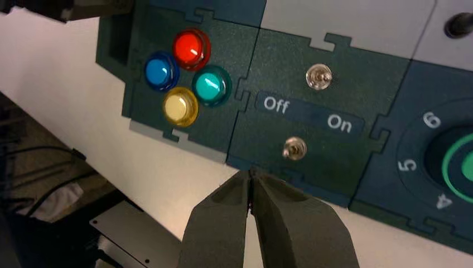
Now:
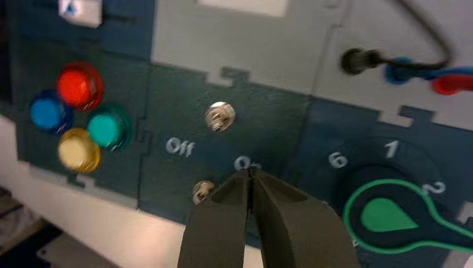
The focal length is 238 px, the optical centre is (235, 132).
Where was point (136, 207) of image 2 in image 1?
[223, 161]
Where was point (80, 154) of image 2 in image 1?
[181, 109]
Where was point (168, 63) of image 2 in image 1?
[275, 29]
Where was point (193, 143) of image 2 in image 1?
[287, 102]
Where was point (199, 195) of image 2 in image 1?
[289, 150]
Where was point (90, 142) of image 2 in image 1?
[191, 99]
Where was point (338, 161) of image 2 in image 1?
[432, 121]
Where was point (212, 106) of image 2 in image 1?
[311, 69]
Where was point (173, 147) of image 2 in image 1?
[269, 105]
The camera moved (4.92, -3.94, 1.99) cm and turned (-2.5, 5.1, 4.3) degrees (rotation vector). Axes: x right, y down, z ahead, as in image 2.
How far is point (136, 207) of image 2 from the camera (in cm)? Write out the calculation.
Same point in image 1: (223, 161)
Lens distortion: small
Without the rotation = (223, 161) rotated by (2.5, -5.1, -4.3) degrees = (204, 152)
Parallax in x = 204 - 136 = 68 px
Pixels from centre = 204 - 235 = -31 px
Depth = (focal length × move right - pixels from centre × move ahead) / parallax = (238 × 4.92 - (-31) × 1.99) / 68 = (1170.96 - (-61.69)) / 68 = 1232.65 / 68 = 18.1 cm
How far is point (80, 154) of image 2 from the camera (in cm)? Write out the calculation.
Same point in image 1: (181, 109)
Lens distortion: small
Without the rotation = (181, 109) rotated by (2.5, -5.1, -4.3) degrees = (156, 103)
Parallax in x = 156 - 80 = 76 px
Pixels from centre = 156 - 235 = -79 px
Depth = (focal length × move right - pixels from centre × move ahead) / parallax = (238 × 4.92 - (-79) × 1.99) / 76 = (1170.96 - (-157.21)) / 76 = 1328.17 / 76 = 17.5 cm
